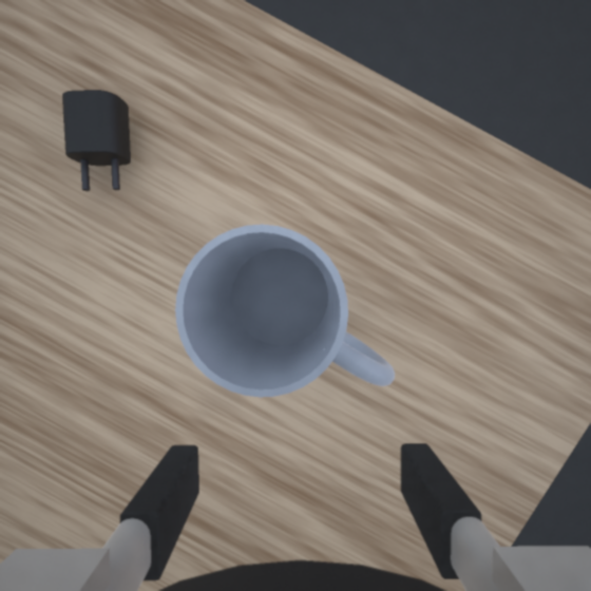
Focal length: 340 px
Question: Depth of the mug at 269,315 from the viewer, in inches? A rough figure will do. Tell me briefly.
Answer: Its depth is about 9 inches.

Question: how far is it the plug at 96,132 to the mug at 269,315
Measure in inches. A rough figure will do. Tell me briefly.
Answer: 6 inches or so.

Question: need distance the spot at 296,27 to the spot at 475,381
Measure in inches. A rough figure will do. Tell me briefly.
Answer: Estimated: 10 inches.

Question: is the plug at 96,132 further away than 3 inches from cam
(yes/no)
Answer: Yes

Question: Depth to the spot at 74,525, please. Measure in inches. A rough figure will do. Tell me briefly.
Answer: Its depth is about 9 inches.

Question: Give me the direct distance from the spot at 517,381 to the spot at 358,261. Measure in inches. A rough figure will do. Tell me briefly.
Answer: Around 5 inches, point to point.

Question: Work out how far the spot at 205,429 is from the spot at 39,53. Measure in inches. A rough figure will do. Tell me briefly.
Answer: Estimated: 10 inches.

